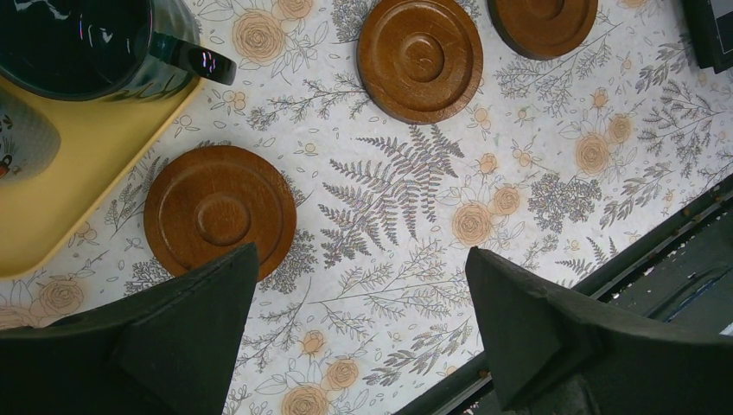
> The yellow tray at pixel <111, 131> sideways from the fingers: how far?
183 mm left
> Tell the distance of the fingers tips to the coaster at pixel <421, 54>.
227 mm
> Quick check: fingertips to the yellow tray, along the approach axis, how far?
132 mm
